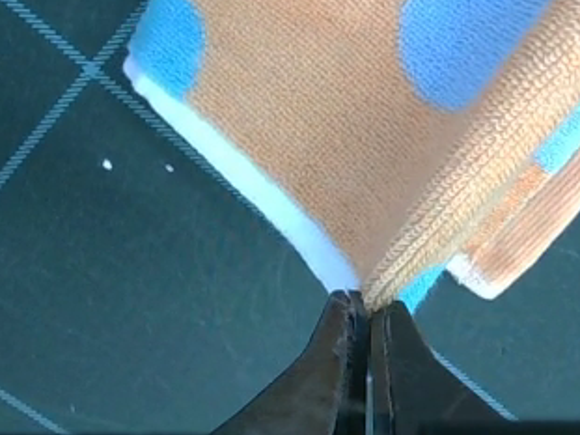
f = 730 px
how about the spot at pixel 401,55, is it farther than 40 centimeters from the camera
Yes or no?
No.
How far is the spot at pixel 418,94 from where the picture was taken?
I'd say 15.9 centimeters.
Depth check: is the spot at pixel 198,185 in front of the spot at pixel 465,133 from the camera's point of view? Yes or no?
No.
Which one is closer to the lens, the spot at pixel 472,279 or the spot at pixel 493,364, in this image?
Going with the spot at pixel 472,279.
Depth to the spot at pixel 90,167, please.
Roughly 22.4 centimeters from the viewpoint.
